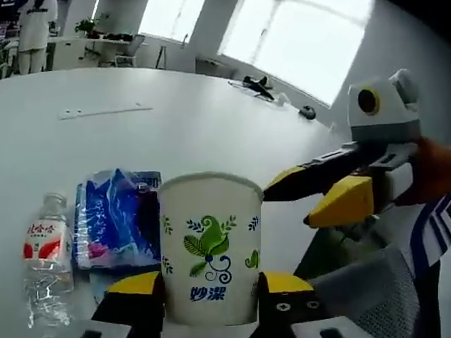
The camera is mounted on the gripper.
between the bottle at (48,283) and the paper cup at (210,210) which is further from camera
bottle
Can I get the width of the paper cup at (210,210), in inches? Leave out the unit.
2
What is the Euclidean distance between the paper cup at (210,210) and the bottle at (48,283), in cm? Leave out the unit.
16
